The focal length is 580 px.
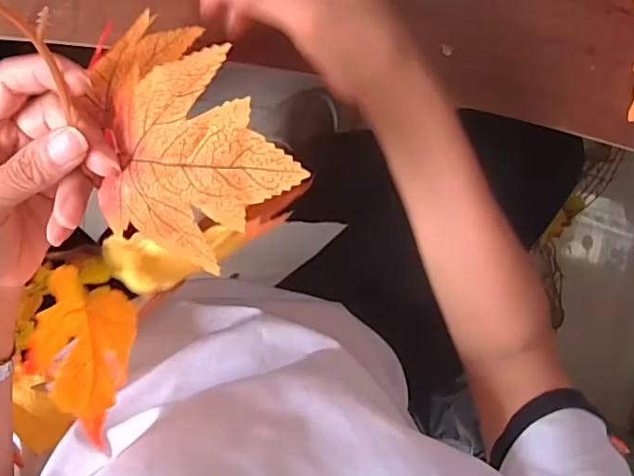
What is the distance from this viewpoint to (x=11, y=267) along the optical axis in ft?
0.81

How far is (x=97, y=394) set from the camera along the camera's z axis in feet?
0.88

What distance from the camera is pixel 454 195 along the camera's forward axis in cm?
32.1

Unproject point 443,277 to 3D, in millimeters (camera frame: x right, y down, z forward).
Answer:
(83, 26, 370)

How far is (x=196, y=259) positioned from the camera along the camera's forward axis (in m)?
0.22

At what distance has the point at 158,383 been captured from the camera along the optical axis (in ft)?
1.19

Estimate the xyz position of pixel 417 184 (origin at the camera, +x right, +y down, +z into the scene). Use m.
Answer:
(0.059, -0.030, 0.332)

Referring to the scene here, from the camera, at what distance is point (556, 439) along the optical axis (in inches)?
11.46

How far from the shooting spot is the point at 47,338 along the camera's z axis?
9.36 inches

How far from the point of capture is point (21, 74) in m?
0.20

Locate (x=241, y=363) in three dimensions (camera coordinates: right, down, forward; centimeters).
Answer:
(-5.0, 8.5, 38.7)

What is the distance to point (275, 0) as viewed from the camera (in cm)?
25.6
